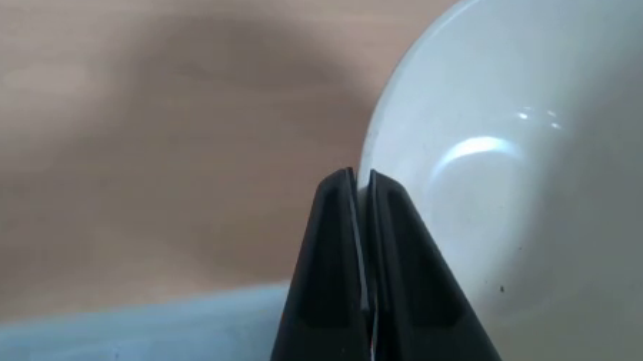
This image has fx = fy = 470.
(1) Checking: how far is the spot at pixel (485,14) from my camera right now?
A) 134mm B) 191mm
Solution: A
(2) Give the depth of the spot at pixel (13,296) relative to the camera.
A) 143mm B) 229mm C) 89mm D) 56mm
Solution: A
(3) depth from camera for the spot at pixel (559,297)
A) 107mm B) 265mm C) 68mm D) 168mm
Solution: D
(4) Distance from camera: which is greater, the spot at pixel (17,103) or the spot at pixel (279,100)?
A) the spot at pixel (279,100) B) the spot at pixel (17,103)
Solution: A
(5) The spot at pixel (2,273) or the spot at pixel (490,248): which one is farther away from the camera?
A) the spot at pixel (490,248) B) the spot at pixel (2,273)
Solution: A
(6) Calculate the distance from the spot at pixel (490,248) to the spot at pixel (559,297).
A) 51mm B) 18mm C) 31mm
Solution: C
